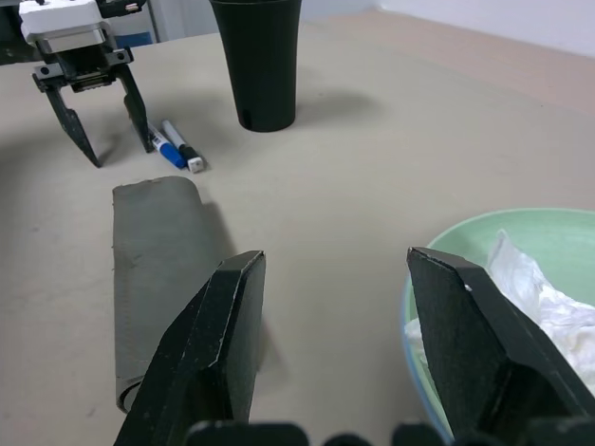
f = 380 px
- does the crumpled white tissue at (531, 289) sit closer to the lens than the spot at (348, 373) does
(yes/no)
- yes
